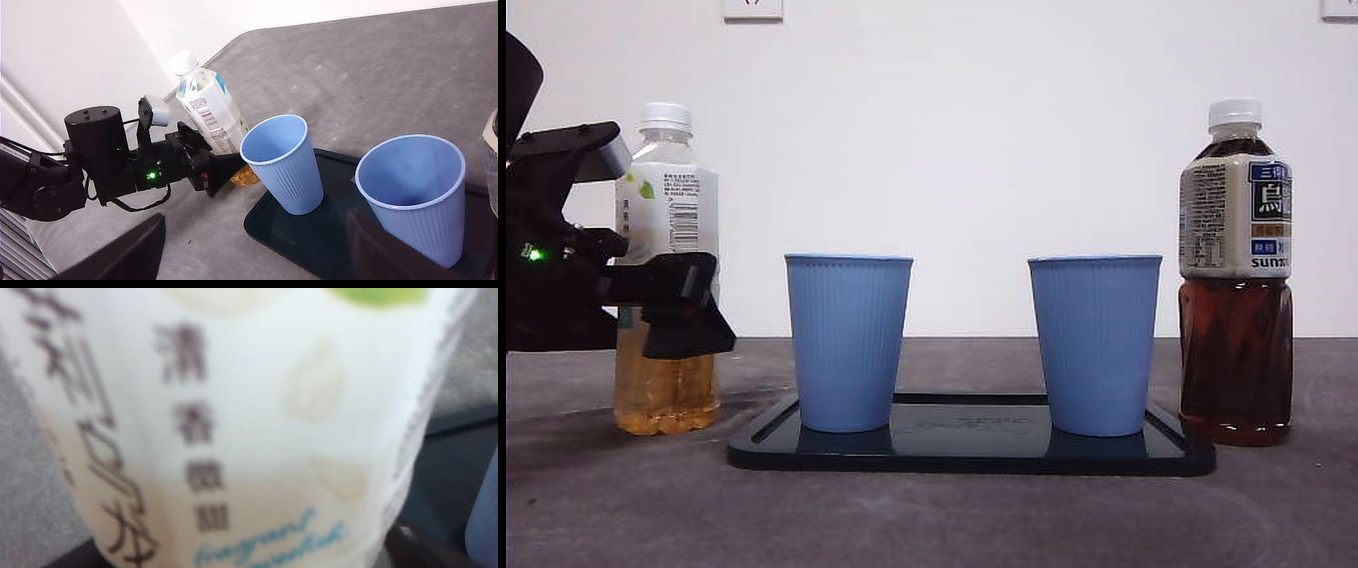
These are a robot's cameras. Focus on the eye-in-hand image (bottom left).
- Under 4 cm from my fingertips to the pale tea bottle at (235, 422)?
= no
